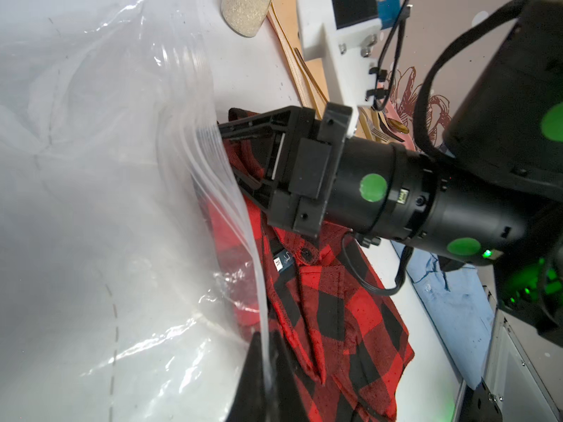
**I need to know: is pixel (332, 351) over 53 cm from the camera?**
No

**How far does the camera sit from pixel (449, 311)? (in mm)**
393 mm from the camera.

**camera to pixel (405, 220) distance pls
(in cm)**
The camera is 14.0 cm from pixel (405, 220).

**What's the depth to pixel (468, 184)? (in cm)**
It's about 13.6 cm away.

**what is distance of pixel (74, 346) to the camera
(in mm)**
Approximately 132 mm.

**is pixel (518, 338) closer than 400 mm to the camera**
No

